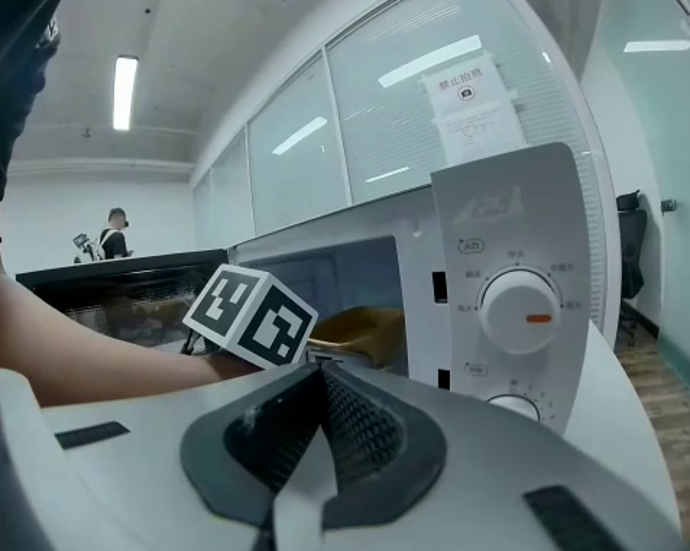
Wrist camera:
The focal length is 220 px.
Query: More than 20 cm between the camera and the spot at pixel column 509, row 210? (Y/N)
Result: N
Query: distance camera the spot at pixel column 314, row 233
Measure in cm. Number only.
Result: 21.5
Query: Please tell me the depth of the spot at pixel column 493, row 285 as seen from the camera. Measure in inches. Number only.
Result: 4.2
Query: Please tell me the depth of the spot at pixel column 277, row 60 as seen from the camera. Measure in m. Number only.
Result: 1.282
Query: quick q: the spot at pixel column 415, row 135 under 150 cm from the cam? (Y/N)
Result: Y
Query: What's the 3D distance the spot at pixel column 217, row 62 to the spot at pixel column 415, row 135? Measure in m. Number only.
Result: 2.800
